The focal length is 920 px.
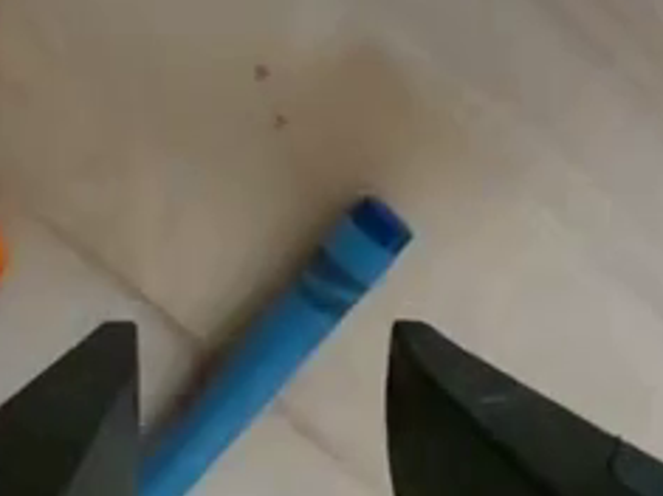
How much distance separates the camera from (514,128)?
0.120 metres

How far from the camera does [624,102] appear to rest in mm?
121

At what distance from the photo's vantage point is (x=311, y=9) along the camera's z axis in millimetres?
108

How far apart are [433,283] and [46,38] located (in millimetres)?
60

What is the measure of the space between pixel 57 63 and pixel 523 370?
0.077 m

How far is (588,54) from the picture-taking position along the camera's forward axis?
0.385ft

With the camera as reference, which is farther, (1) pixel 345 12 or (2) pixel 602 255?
(2) pixel 602 255

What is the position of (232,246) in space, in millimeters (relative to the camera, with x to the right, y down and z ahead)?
(-13, 0, 119)

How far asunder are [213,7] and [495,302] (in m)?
0.056

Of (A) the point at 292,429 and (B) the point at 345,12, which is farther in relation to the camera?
(A) the point at 292,429

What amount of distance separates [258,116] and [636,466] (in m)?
0.059

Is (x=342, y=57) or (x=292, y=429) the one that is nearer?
(x=342, y=57)

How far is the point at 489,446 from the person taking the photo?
8.2 cm

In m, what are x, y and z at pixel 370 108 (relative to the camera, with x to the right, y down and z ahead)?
(0.004, -0.017, 0.115)

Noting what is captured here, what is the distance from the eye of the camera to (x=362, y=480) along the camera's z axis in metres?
0.138

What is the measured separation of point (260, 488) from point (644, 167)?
2.72 inches

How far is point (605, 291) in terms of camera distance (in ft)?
0.434

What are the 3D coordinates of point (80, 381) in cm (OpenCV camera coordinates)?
(-2.4, 1.3, 8.5)

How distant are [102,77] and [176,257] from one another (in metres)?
0.026

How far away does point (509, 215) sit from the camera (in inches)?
4.91

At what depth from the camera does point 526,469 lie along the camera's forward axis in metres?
0.076
